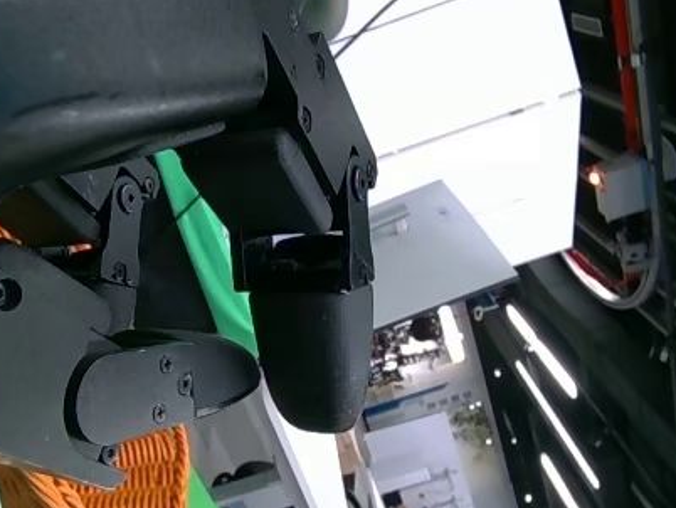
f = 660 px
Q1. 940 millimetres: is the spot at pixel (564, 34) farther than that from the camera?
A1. Yep.

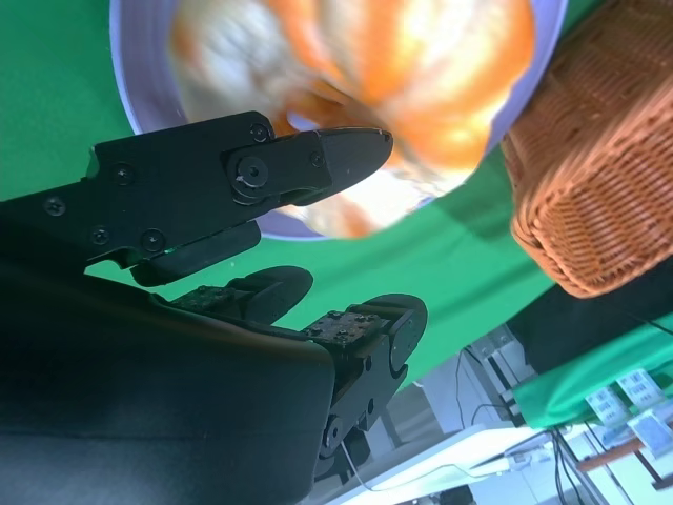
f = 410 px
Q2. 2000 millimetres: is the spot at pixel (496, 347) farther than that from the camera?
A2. Nope.

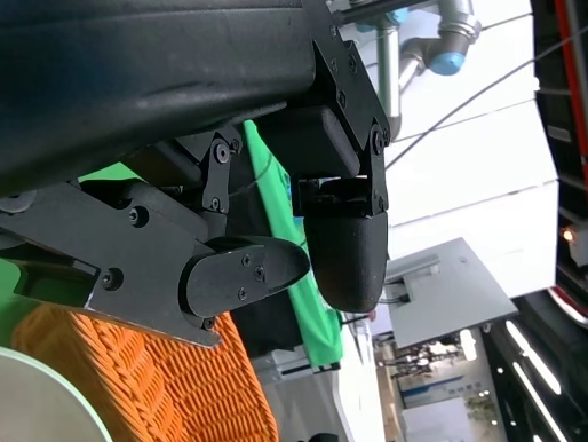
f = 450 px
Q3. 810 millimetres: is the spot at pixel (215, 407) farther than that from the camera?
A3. Nope.

